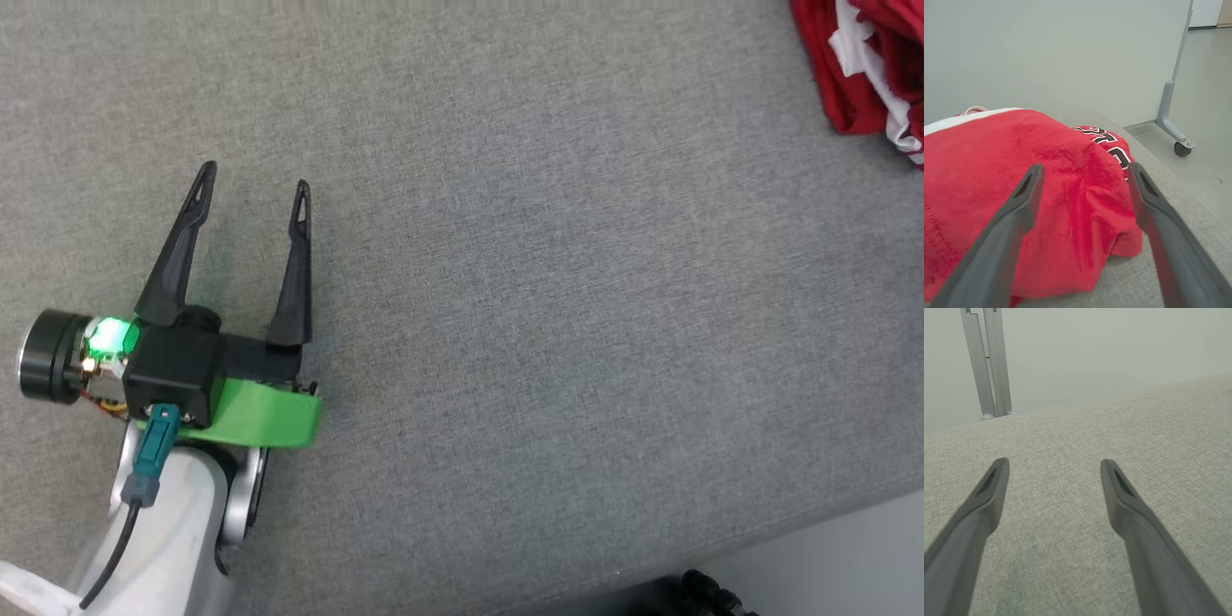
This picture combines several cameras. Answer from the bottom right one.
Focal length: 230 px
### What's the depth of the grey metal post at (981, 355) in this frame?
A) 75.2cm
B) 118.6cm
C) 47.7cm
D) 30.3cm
C

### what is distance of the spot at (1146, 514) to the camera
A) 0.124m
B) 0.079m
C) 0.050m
B

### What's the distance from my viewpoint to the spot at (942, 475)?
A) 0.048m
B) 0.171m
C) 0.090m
B

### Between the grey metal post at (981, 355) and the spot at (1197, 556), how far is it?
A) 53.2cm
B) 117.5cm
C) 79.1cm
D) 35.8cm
A

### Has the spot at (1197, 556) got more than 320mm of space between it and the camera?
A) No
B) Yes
A

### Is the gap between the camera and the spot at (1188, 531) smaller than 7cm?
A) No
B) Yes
A

